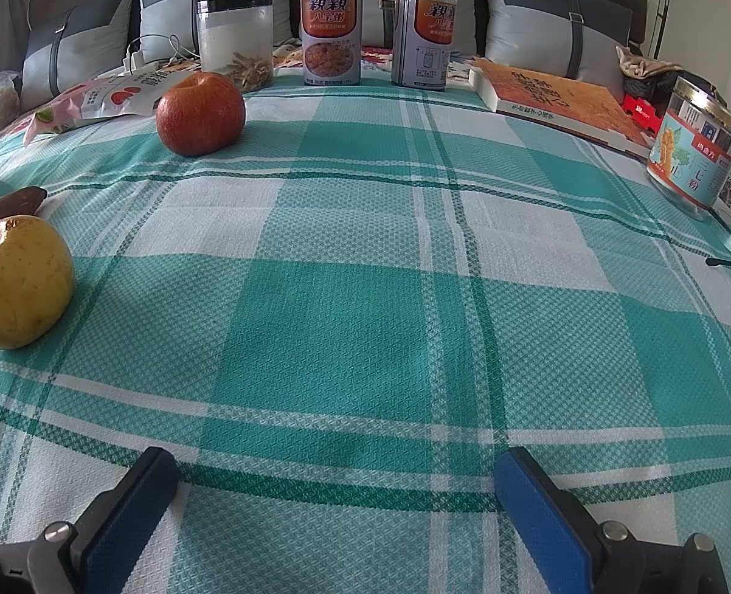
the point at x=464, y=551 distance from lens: 9 centimeters
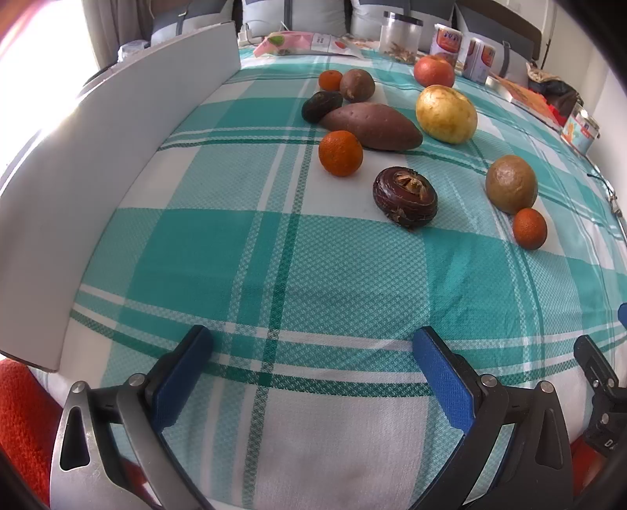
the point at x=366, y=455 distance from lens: 8 centimeters
